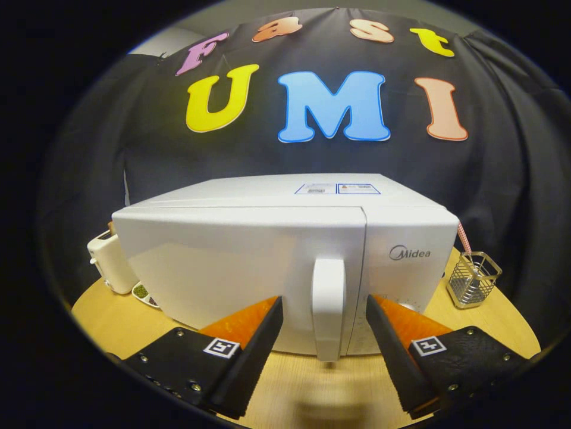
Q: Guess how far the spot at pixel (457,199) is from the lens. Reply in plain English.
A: The spot at pixel (457,199) appears at a camera distance of 0.441 m.
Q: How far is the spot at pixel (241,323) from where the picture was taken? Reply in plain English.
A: Seen from the camera, the spot at pixel (241,323) lies at a depth of 0.098 m.
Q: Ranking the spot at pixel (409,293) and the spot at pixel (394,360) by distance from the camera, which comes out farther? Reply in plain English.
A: Between the spot at pixel (409,293) and the spot at pixel (394,360), the object deeper in the scene is the spot at pixel (409,293).
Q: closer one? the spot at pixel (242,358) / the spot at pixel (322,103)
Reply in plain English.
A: In the depth comparison of the spot at pixel (242,358) and the spot at pixel (322,103), the closer one is the spot at pixel (242,358).
